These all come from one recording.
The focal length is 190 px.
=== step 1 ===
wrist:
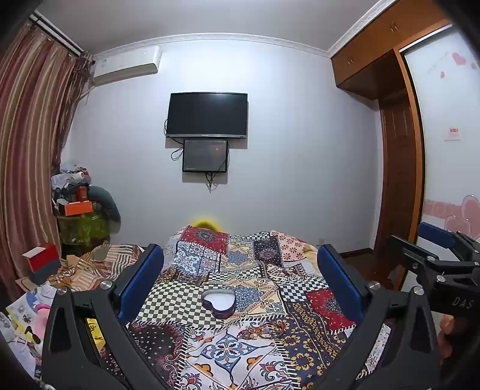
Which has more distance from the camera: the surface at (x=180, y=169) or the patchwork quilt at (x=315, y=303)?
The surface at (x=180, y=169)
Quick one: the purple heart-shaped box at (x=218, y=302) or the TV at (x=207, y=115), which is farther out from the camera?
The TV
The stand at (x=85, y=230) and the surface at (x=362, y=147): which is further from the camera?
The surface at (x=362, y=147)
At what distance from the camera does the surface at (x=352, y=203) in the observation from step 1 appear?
Roughly 1.86 meters
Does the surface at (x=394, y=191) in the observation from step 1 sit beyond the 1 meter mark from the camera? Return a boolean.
True
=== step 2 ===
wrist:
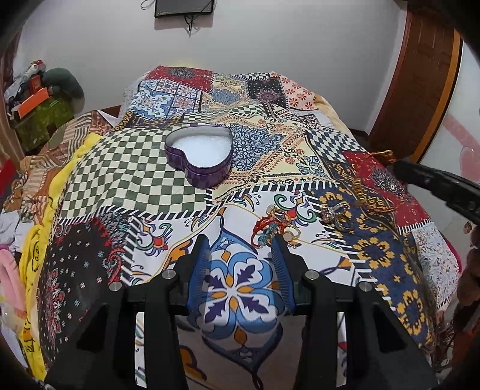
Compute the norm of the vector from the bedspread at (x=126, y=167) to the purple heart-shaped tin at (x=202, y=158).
Roughly 0.12 meters
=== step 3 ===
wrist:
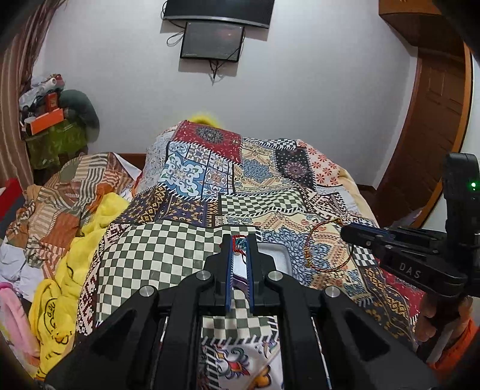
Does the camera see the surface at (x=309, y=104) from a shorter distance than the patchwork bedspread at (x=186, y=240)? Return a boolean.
False
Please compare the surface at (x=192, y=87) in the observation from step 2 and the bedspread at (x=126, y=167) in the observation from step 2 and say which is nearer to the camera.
The bedspread at (x=126, y=167) in the observation from step 2
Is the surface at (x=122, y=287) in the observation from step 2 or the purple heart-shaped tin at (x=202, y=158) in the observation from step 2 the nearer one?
The surface at (x=122, y=287) in the observation from step 2
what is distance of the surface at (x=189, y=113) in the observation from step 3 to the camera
Roughly 1.25 meters
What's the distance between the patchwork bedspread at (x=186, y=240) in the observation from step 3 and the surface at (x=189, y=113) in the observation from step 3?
Roughly 1.22 meters
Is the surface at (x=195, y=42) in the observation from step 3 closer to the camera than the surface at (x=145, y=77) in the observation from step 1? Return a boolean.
True
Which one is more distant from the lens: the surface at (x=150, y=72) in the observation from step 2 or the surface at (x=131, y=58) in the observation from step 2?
The surface at (x=131, y=58) in the observation from step 2
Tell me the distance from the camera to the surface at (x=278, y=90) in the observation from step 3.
Roughly 1.22 meters
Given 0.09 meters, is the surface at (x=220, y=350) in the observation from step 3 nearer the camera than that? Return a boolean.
False
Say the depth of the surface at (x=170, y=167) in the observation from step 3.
Roughly 0.44 meters
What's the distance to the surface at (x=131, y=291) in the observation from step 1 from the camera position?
Roughly 0.07 meters
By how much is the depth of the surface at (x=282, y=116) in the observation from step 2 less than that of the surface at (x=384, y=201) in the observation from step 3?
1.22 meters
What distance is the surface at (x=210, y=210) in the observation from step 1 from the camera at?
Roughly 1.70 meters
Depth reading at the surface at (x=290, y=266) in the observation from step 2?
Roughly 0.09 meters
